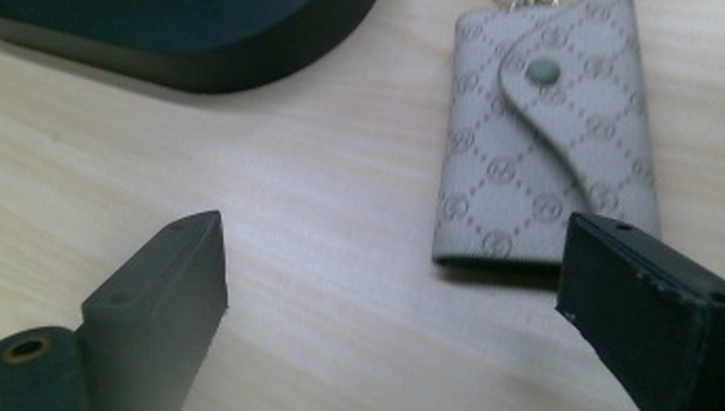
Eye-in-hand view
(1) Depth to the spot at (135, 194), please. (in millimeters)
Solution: approx. 203 mm
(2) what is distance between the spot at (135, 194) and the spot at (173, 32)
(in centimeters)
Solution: approx. 9.6 cm
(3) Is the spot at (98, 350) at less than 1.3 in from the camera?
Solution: no
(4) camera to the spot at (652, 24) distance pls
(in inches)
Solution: approx. 7.2 in
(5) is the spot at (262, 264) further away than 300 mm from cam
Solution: no
